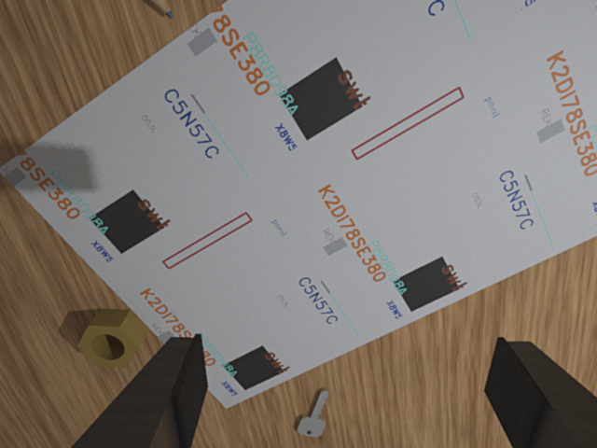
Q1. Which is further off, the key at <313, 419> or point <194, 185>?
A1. It's the key at <313, 419>.

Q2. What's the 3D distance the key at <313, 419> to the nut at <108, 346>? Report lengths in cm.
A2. They're about 15.1 cm apart.

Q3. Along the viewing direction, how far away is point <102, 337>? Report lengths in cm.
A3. Its depth is about 25.8 cm.

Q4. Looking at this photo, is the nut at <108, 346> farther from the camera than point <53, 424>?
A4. No.

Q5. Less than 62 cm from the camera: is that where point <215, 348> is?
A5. Yes.

